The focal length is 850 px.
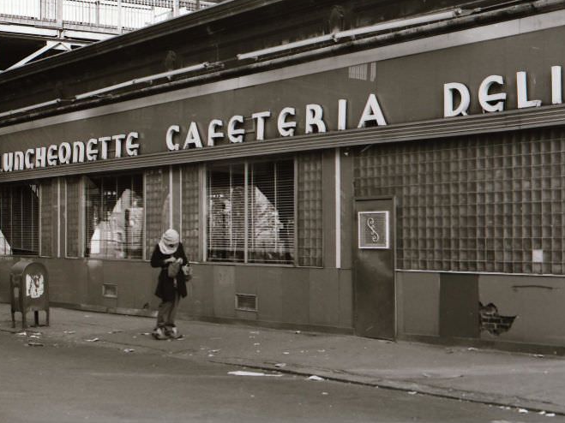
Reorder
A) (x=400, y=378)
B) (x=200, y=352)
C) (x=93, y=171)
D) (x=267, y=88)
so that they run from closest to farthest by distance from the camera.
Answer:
(x=400, y=378)
(x=200, y=352)
(x=267, y=88)
(x=93, y=171)

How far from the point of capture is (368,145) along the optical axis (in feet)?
40.7

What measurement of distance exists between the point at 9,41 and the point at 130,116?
10937 millimetres

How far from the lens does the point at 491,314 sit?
35.8ft

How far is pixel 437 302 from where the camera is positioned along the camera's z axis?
11.5 m

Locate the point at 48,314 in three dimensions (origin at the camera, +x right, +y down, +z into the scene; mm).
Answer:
(-4263, 1881, 15441)

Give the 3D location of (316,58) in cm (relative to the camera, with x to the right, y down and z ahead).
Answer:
(54, -239, 1322)

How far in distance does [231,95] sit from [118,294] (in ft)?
17.2

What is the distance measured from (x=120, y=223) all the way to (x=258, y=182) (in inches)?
176

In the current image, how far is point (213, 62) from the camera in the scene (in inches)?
604

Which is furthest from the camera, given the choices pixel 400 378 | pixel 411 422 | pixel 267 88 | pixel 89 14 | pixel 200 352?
pixel 89 14

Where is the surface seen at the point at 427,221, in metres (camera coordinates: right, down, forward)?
(2.01, 0.14, 11.74)

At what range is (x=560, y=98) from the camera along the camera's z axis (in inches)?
397

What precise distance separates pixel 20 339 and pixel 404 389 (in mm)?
7339

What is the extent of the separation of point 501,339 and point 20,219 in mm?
13947

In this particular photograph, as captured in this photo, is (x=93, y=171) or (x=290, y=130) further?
(x=93, y=171)

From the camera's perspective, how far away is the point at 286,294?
45.2 feet

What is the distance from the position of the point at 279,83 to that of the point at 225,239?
3.04 metres

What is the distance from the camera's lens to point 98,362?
10.9m

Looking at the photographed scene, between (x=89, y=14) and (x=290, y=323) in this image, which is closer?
(x=290, y=323)

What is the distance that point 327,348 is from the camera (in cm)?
1166

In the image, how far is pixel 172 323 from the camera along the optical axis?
1314cm

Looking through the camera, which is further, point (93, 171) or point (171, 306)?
point (93, 171)
